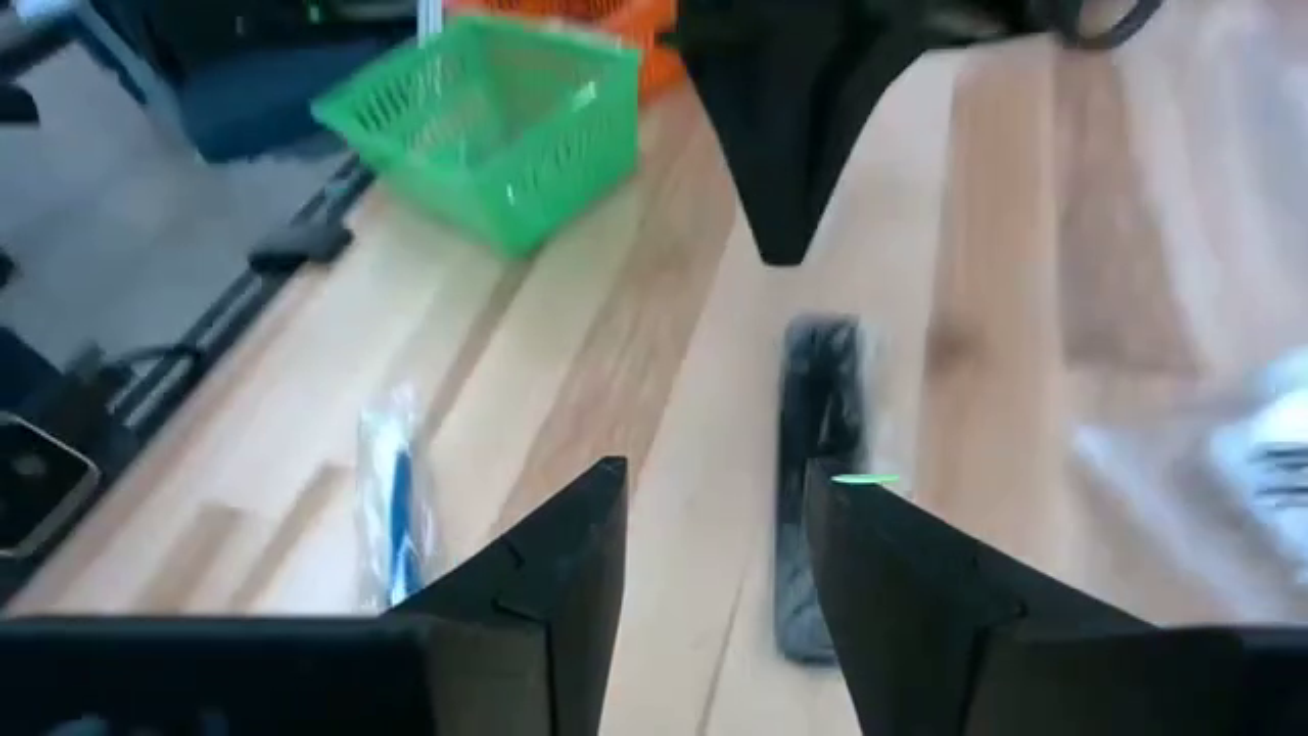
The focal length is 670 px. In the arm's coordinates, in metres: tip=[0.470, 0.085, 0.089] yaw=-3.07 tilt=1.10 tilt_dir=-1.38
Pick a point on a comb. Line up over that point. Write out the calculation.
Comb: at (822, 399)
Spot straight below the gripper: (771, 676)
Error right in the picture ~ 0.029 m
Error up in the picture ~ 0.091 m
Picture right, in the arm's axes = (cos(yaw), sin(yaw)) = (cos(-3.07), sin(-3.07)) = (-0.997, -0.072)
Picture up, in the arm's axes = (-sin(yaw), cos(yaw)) = (0.072, -0.997)
Move = error right * picture right + error up * picture up = 0.029 * (-0.997, -0.072) + 0.091 * (0.072, -0.997) = (-0.022, -0.093) m
Goal = tip + move = (0.470, 0.085) + (-0.022, -0.093) = (0.448, -0.008) m
Distance to move = sqrt((-0.022)**2 + (-0.093)**2) = 0.096 m
Lined up before moving (within 0.02 m)? 0.096 >= 0.02, so no
